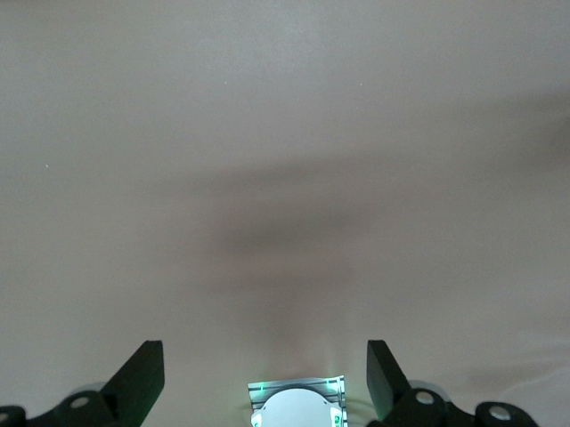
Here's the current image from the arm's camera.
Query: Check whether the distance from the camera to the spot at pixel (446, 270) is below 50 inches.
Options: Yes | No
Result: Yes
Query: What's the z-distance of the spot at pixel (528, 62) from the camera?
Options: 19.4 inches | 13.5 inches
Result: 19.4 inches
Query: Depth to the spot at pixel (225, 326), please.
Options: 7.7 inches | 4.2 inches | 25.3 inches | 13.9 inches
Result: 25.3 inches
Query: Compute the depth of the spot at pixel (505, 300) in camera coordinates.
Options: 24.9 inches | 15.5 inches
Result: 24.9 inches
